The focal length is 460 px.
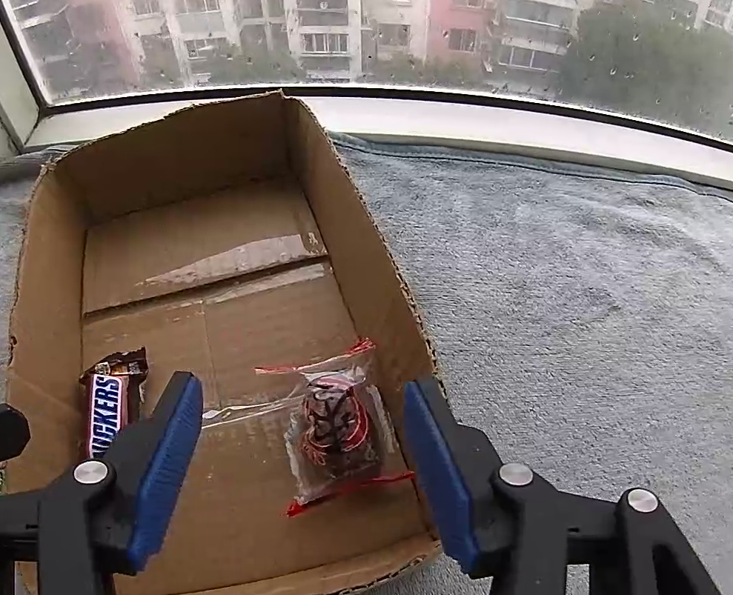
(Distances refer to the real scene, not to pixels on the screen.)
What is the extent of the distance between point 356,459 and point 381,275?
0.08m

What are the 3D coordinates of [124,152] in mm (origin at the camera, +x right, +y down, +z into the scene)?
(-150, -91, 247)

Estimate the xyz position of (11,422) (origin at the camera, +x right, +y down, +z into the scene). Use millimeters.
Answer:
(-108, 42, 106)

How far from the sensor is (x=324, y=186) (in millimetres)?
252

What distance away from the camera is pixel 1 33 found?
238mm

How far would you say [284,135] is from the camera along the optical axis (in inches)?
11.03

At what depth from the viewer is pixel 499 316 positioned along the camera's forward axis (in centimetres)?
25.3

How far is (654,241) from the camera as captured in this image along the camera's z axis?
0.945ft

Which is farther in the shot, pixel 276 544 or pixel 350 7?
pixel 350 7

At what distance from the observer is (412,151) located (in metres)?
0.32

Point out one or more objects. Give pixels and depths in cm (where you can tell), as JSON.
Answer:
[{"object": "clear packet", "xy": [337, 431]}, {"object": "grey cloth", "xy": [628, 319], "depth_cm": 25.2}, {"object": "cardboard box", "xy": [44, 261], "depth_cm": 20.5}]

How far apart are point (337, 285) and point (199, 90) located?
0.21 meters

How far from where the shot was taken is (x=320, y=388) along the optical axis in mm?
182

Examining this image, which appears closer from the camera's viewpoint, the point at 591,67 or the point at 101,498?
the point at 101,498

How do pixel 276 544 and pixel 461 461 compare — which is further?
pixel 276 544

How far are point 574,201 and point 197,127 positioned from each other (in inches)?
10.40

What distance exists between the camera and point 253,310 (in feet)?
0.80

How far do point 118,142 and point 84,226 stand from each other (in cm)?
6.6
